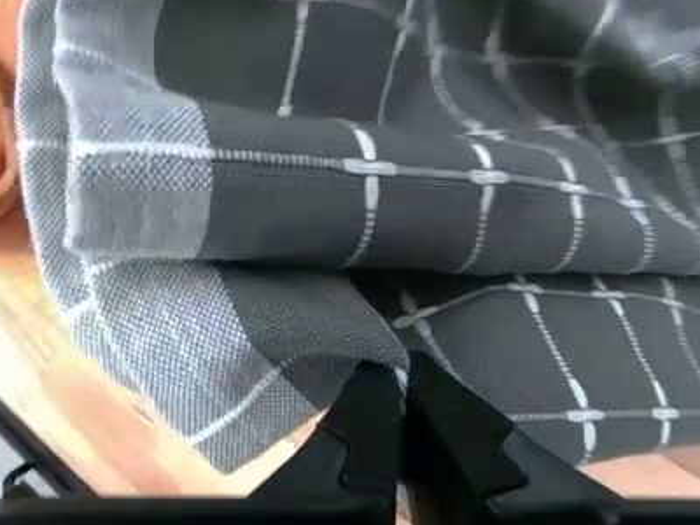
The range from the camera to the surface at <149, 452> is 30 centimetres.
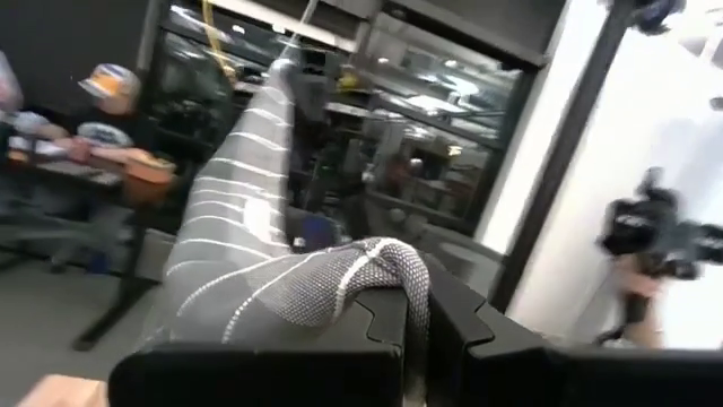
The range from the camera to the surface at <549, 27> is 332 centimetres.
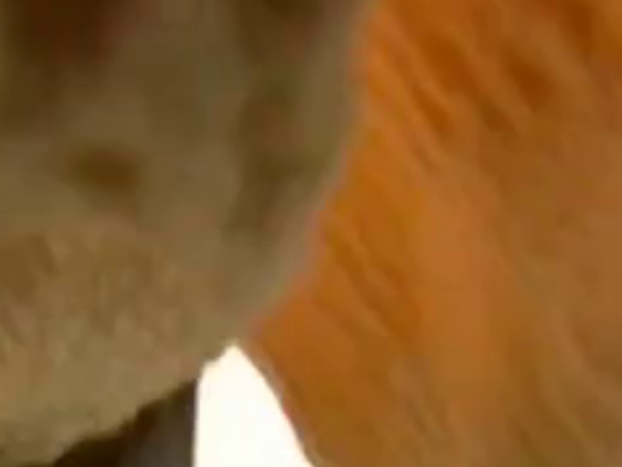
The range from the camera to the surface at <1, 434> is 7 centimetres.
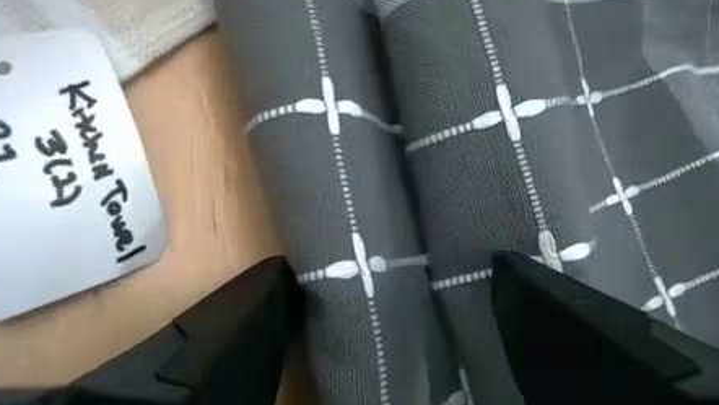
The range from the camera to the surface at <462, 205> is 11 centimetres.
